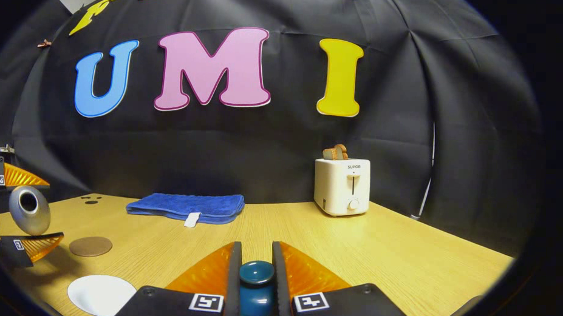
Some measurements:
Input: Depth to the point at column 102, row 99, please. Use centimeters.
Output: 42.5
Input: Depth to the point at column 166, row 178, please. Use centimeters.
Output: 58.7
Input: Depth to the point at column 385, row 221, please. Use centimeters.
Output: 43.0
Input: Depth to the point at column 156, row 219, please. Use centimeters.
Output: 43.4
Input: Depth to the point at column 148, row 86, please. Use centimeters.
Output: 48.2
